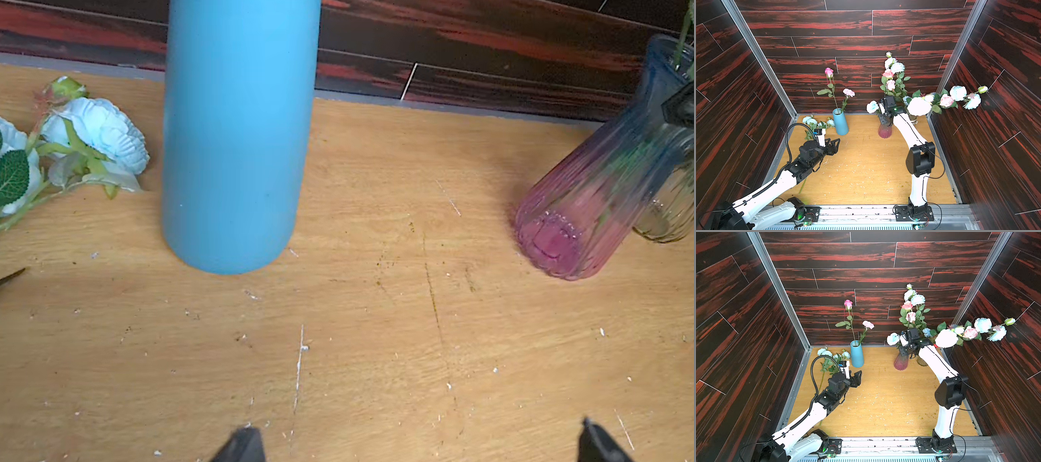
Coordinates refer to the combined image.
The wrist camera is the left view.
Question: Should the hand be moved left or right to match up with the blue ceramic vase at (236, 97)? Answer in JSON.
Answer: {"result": "left"}

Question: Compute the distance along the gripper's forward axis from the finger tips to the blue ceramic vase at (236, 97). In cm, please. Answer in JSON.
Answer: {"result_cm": 18.1}

